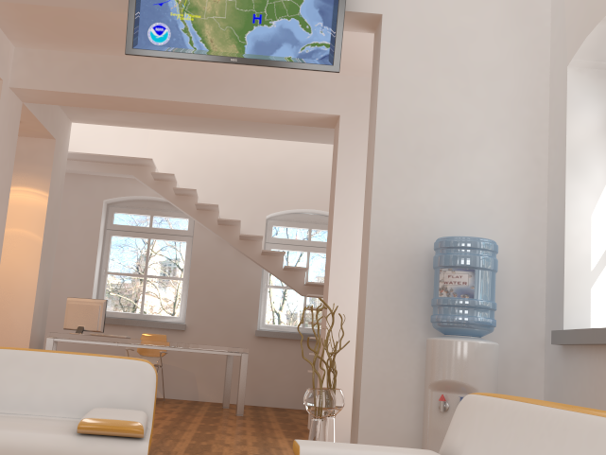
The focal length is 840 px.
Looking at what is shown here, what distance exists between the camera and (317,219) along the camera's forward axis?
12.2 m

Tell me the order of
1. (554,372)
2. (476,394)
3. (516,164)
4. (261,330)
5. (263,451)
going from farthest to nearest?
(261,330) > (263,451) > (516,164) > (554,372) > (476,394)

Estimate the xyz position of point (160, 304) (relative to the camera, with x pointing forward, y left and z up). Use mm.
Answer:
(13560, 2317, -1241)

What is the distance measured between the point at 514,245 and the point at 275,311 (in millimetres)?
8585

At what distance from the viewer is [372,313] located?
5.25 m

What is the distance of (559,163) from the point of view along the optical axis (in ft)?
17.3

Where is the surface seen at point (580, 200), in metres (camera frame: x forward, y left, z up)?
(5.13, -1.66, 0.17)

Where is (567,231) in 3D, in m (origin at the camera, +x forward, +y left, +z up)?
(5.09, -1.58, -0.02)

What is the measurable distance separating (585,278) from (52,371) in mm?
3086

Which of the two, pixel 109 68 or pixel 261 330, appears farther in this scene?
pixel 261 330

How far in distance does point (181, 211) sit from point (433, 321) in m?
6.72

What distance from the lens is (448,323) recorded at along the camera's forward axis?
4879mm

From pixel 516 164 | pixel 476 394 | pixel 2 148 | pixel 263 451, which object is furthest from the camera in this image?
pixel 2 148

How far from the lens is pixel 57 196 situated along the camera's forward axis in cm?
1010

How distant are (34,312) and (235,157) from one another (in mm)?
3720

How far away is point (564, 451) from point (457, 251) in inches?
106

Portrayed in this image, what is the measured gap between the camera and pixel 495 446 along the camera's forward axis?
2788 mm

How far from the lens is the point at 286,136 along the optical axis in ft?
34.4

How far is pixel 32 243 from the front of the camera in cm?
958

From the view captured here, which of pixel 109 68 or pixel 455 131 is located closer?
pixel 455 131

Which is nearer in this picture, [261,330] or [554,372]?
[554,372]

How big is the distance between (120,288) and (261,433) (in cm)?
645

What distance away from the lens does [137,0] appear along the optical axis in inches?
208
